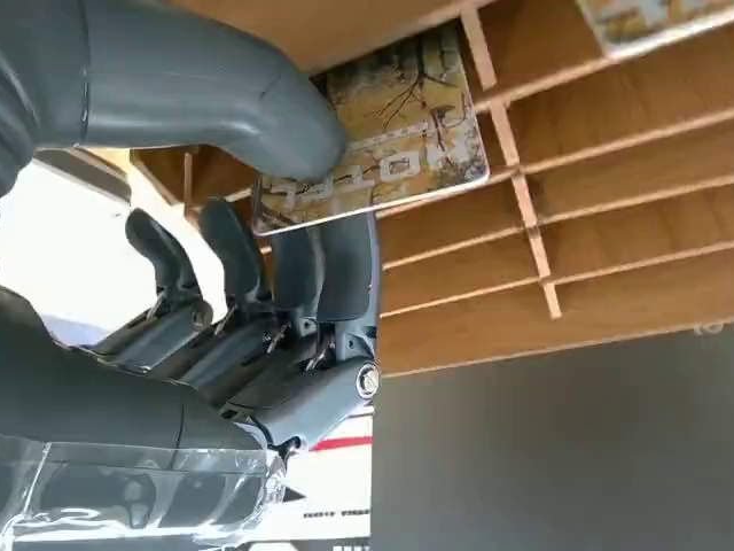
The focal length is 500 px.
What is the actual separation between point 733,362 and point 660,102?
18.3 cm

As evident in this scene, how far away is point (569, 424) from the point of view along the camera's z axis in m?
0.269

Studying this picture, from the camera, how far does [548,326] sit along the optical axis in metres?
0.203

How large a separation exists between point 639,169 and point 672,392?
0.157 m

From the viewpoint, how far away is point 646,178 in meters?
0.155

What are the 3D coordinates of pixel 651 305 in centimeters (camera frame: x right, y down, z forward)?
(10.6, 1.1, 19.2)

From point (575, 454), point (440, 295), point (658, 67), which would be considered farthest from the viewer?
point (575, 454)

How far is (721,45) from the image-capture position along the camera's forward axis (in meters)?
0.139

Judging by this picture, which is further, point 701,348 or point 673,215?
point 701,348

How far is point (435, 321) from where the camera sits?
0.221m

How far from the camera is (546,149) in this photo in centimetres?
14.7

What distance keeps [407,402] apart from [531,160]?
197mm

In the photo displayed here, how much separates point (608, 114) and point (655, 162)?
0.084 feet

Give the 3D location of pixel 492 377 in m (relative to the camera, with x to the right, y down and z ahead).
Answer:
(0.074, 0.061, 0.301)

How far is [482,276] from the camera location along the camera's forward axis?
19.0 cm

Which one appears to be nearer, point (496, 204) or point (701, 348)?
point (496, 204)

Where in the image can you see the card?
(388, 133)

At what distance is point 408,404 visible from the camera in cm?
30.7
